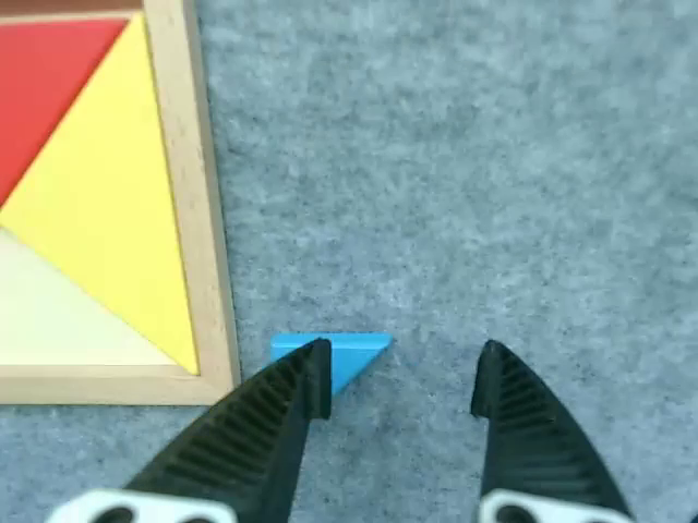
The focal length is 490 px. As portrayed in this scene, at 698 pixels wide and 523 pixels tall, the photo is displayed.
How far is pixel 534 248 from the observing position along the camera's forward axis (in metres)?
0.13

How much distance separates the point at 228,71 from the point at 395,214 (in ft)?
0.18

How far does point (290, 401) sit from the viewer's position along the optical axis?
0.10m

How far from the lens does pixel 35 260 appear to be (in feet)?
0.46

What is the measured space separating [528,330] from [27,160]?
0.462ft

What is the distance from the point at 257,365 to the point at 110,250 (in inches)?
2.08

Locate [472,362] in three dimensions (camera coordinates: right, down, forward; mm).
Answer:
(33, 30, 145)

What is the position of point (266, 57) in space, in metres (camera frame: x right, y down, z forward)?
(-0.024, -0.051, 0.123)

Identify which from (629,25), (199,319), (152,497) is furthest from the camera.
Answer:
(199,319)

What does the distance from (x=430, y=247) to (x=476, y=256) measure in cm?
1.3

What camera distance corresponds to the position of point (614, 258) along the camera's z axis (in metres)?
0.13

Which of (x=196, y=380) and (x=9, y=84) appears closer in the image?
(x=9, y=84)

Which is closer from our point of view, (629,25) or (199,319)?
(629,25)

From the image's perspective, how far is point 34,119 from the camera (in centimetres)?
12.1

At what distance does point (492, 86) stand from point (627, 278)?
6.4cm

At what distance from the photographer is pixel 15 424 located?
0.16 metres

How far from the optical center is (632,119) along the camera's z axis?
0.12m

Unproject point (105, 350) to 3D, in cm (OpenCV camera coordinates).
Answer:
(-7.7, 2.7, 14.9)

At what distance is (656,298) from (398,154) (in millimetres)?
81

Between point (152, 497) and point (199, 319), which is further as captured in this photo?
point (199, 319)

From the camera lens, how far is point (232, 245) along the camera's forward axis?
139 millimetres

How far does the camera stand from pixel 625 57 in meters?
0.12

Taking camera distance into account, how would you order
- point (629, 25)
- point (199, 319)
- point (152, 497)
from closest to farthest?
point (152, 497) → point (629, 25) → point (199, 319)
